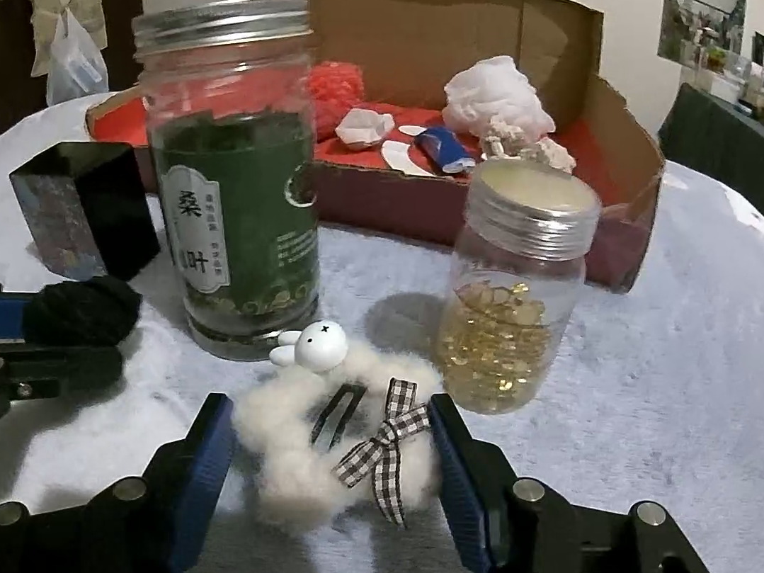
How wide does the hand have to open to take the tall green jar at (229, 107)? Answer: It's about 4.9 cm across.
What distance separates the white fluffy puff at (299, 491) from the camera? Answer: 9.8 cm, roughly.
